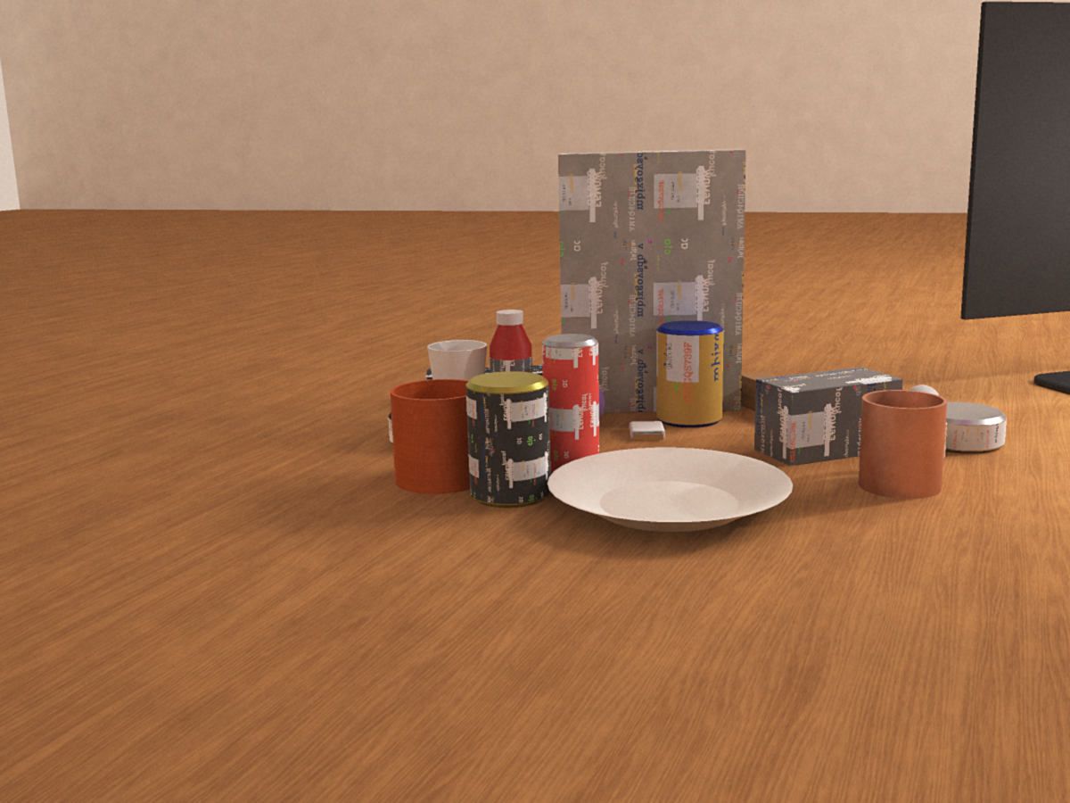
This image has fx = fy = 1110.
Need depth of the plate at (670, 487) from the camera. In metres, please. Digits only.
1.02
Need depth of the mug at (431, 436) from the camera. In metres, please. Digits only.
1.02
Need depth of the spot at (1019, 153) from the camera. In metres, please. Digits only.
1.23
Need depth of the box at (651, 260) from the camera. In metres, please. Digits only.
1.27
